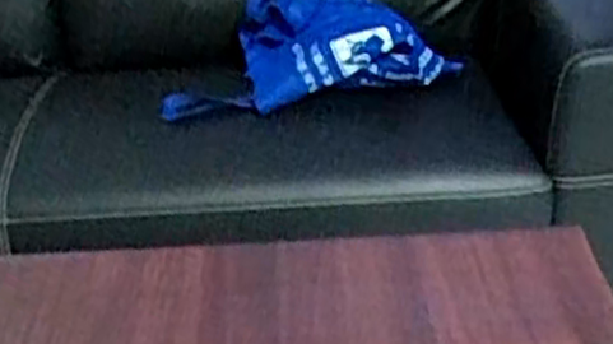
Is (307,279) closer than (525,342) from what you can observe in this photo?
No

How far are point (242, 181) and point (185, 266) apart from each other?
102.5cm

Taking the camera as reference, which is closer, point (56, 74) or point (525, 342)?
point (525, 342)

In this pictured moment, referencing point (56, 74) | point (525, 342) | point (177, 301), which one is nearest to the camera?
point (525, 342)

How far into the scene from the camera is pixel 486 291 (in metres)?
0.571

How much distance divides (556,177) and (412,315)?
961 millimetres

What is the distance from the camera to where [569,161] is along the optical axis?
1.441 meters

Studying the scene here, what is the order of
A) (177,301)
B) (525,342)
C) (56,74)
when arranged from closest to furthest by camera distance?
(525,342) < (177,301) < (56,74)

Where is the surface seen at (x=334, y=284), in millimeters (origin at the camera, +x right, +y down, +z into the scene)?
(17, 67, 586)

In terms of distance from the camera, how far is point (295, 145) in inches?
64.11

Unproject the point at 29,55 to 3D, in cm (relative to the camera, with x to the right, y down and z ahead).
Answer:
(-57.4, -24.2, 206.3)

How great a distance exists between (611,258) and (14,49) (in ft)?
4.153

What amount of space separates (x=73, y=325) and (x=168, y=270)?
0.222 feet

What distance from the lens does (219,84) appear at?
2.183 m

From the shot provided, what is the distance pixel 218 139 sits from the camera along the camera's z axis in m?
1.619

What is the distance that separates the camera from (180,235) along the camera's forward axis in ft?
5.031

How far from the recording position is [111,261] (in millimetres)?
619

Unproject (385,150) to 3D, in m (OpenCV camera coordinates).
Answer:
(0.131, -0.035, 1.642)

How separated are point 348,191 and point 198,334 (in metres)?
0.952

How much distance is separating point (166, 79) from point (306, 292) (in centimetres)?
169.0

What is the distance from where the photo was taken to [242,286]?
59.0 centimetres

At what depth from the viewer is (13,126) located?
7.101ft
